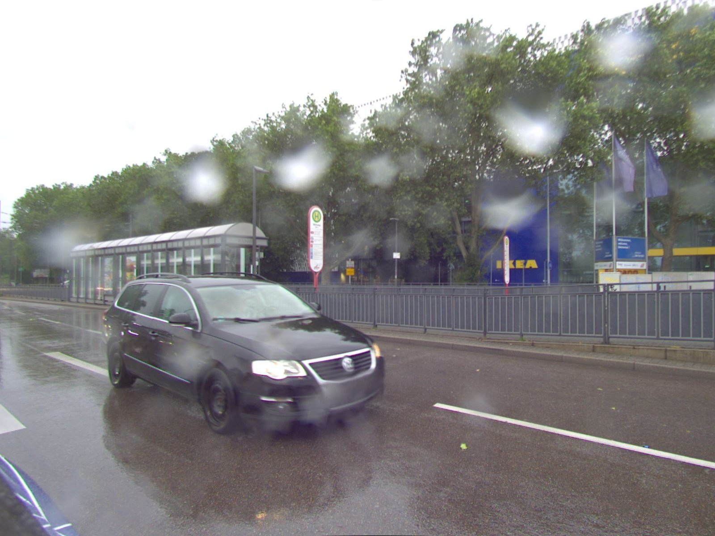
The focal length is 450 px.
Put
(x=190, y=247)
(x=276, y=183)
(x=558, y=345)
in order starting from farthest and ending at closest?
(x=276, y=183)
(x=190, y=247)
(x=558, y=345)

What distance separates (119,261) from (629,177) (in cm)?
2964

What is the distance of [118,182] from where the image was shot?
69.4 metres

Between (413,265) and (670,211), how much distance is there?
3069cm

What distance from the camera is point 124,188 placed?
6435 centimetres

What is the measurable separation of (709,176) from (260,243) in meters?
29.9

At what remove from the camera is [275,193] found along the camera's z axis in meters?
40.4

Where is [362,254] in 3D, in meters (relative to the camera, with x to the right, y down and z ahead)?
(0.74, -1.91, 64.48)

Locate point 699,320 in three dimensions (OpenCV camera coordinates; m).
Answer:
(4.92, 0.73, 6.19)

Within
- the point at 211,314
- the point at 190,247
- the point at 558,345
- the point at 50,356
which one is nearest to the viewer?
the point at 211,314

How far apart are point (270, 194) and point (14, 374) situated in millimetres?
35017

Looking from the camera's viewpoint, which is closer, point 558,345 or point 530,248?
point 558,345

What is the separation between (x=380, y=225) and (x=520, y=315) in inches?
1294

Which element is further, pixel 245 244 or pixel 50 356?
pixel 245 244

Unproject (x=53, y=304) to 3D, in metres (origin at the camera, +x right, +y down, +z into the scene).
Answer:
(-17.18, 2.04, 26.22)

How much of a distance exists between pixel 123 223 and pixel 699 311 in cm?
6853

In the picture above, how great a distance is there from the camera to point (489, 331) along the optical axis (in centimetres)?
836

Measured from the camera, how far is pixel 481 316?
27.8 ft

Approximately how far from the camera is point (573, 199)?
34517 mm

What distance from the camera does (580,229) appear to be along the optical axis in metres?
34.4

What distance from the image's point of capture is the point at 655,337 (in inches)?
258

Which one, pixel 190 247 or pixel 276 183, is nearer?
pixel 190 247

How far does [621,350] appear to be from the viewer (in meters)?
6.75
